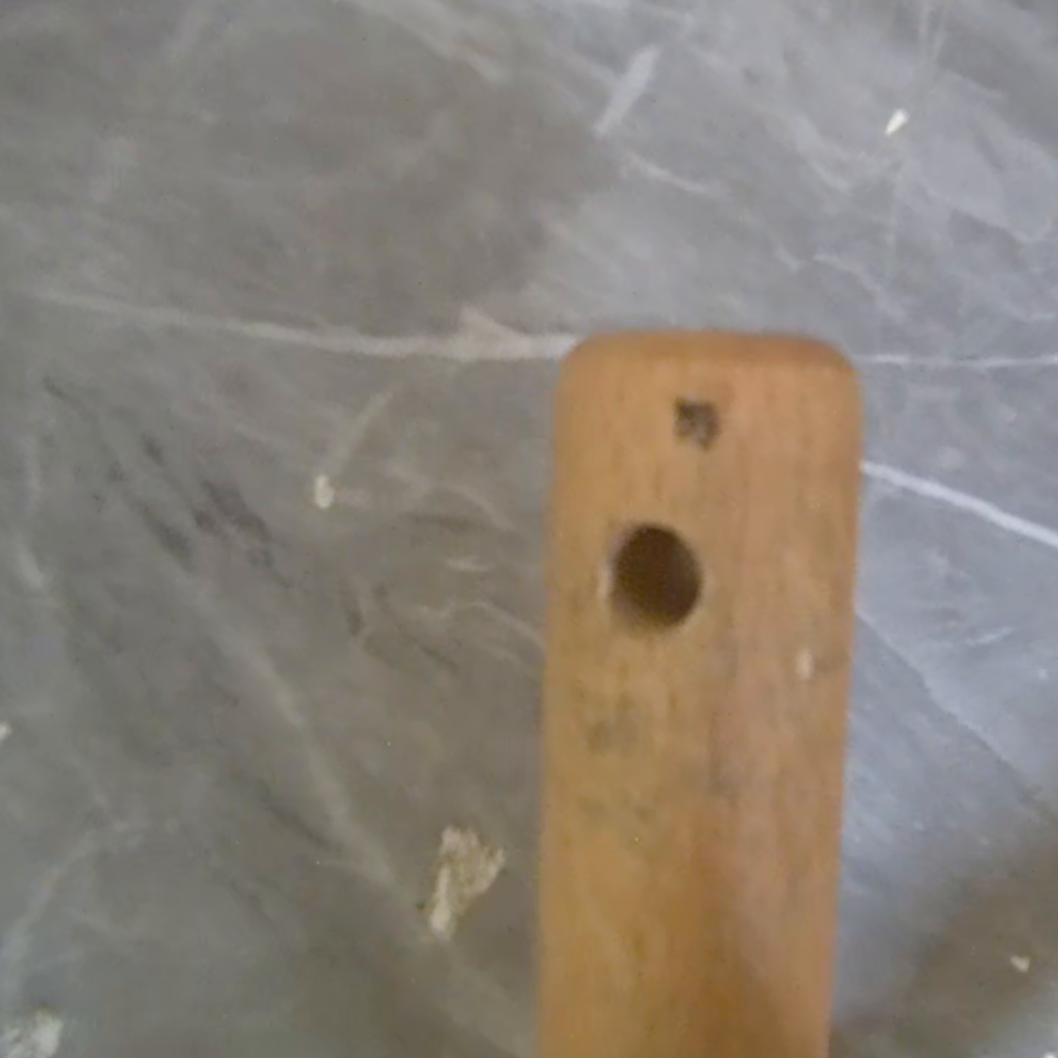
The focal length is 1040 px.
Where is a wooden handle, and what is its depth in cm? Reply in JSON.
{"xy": [700, 429], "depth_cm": 6.9}
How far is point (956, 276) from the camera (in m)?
0.13
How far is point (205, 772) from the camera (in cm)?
10.6
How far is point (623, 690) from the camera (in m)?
0.07
